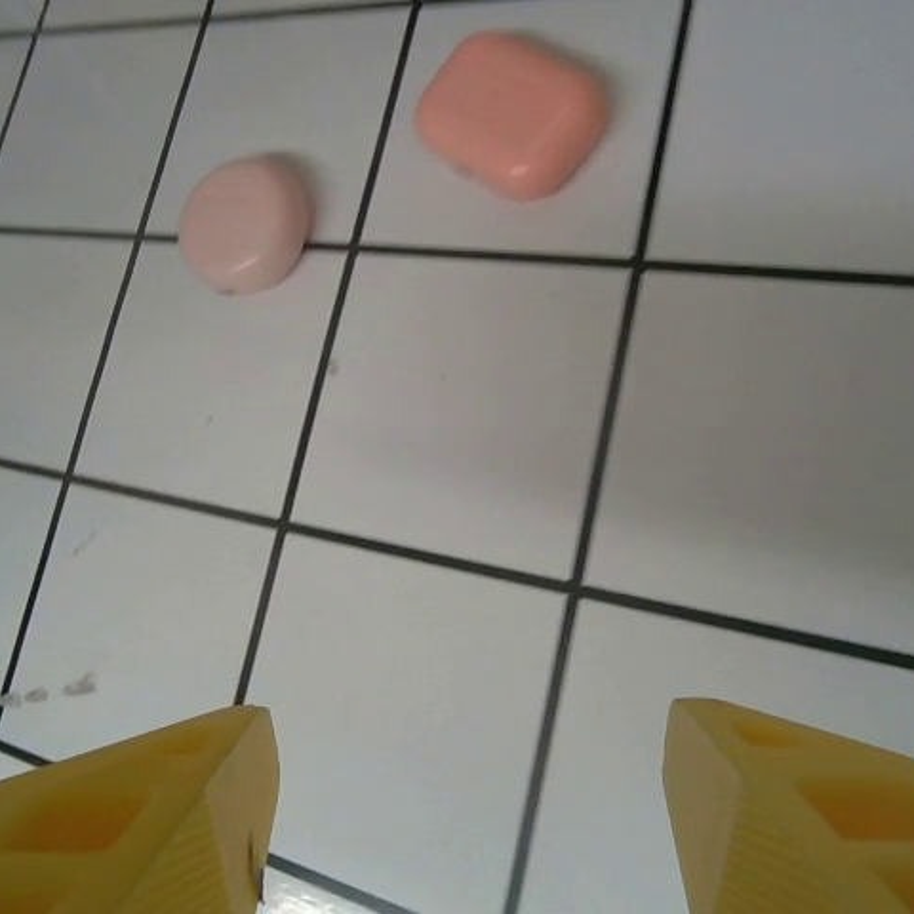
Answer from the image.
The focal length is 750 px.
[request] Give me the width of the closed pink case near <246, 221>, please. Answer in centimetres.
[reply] 4.9 cm
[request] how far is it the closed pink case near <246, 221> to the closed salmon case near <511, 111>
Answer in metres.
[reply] 0.097 m
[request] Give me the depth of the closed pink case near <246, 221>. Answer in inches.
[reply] 10.2 in
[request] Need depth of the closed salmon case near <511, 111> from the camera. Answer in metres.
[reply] 0.232 m
